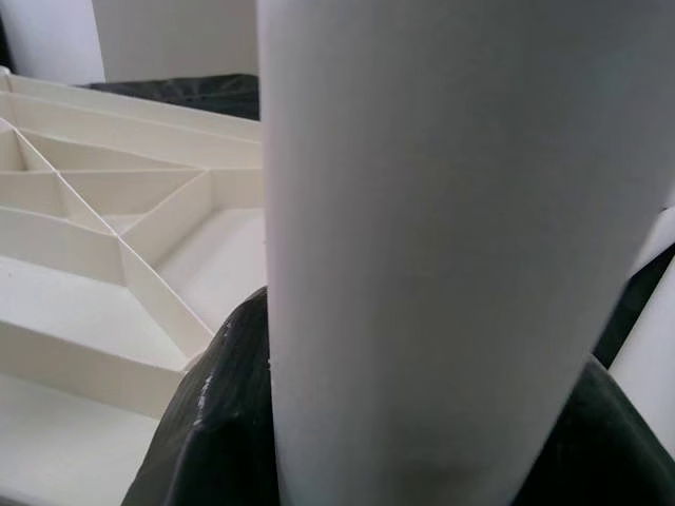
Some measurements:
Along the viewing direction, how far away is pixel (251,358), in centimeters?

Estimated at 6.2 centimeters.

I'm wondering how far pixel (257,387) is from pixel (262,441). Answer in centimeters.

Roughly 0.7 centimeters in a straight line.

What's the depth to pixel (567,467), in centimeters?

The depth is 5.9 centimeters.

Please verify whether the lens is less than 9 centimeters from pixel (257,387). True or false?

True.

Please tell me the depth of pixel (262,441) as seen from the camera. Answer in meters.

Approximately 0.057 meters.

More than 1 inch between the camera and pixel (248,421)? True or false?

True.

